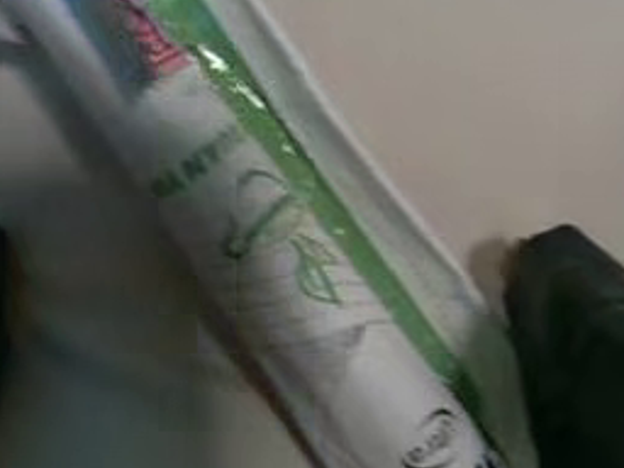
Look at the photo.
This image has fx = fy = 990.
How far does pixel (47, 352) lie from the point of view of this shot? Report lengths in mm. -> About 100 mm.
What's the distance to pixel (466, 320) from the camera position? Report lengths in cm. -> About 10.0 cm.
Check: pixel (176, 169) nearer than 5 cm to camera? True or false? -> False.
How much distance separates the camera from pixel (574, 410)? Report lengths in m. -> About 0.090 m.
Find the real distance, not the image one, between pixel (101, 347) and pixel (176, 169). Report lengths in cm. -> About 2.2 cm.
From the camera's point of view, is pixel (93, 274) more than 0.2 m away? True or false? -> False.
